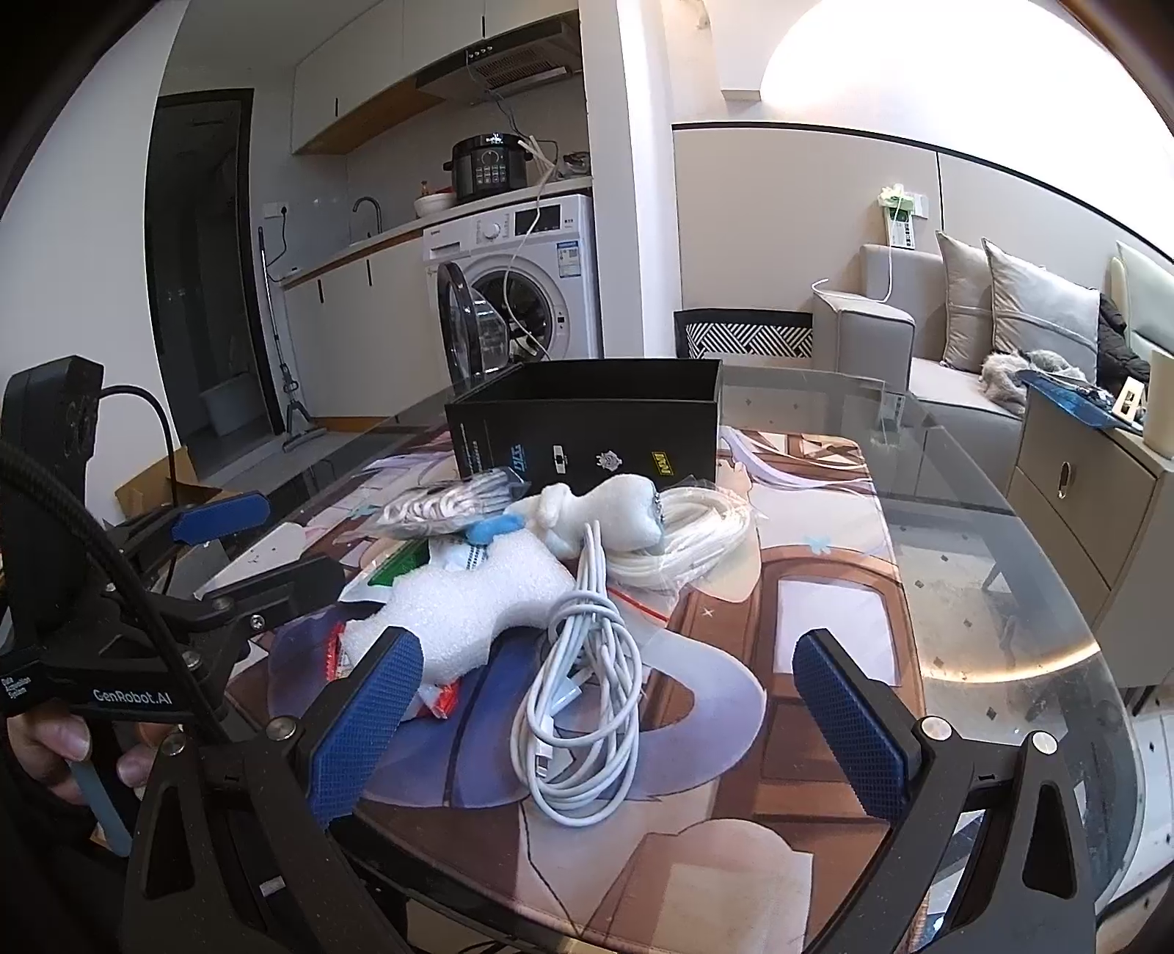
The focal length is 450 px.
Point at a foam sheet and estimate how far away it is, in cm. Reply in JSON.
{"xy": [470, 610], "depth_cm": 15.4}
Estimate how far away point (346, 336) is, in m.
1.713
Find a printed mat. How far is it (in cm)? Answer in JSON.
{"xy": [808, 610], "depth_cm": 19.6}
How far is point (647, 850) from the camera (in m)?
0.110
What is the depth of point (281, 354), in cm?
180.5
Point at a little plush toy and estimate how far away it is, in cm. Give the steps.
Location: (610, 514)
Edges: (525, 528), (659, 509)
Size in pixels = sqrt((659 - 525)**2 + (528 - 509)**2) = 135 px
True size ~ 6.5 cm
Distance from the camera = focal length * true size / size in pixels = 450 * 6.5 / 135 = 21.7 cm
